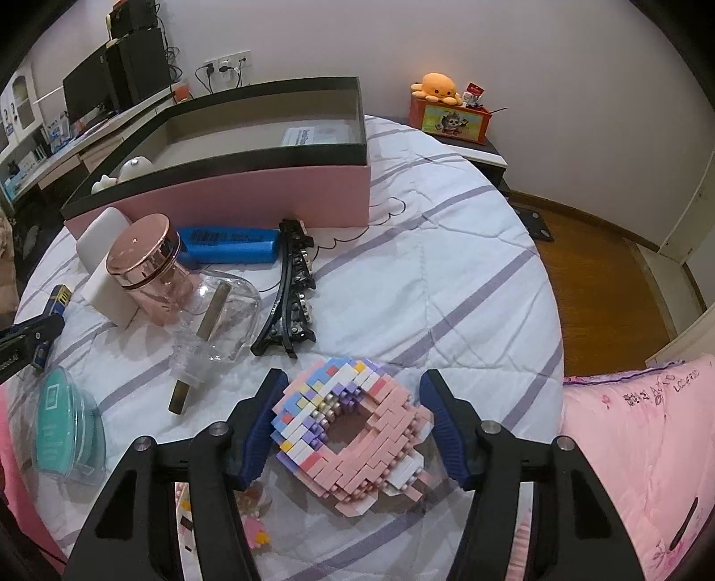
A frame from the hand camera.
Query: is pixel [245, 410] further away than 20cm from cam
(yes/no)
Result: No.
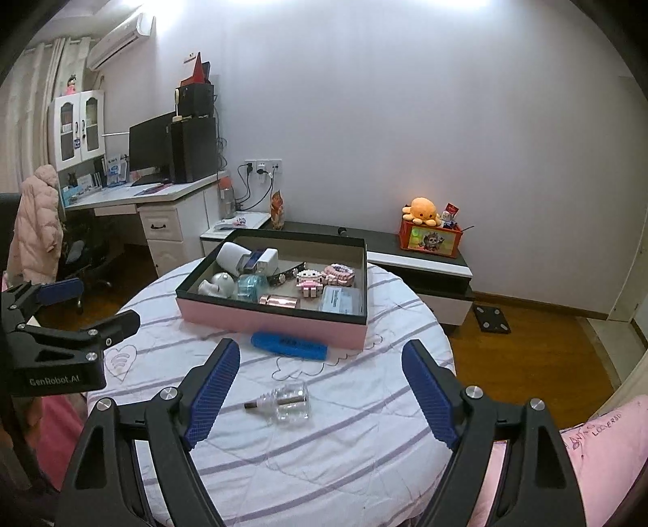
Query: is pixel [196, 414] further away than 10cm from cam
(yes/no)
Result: No.
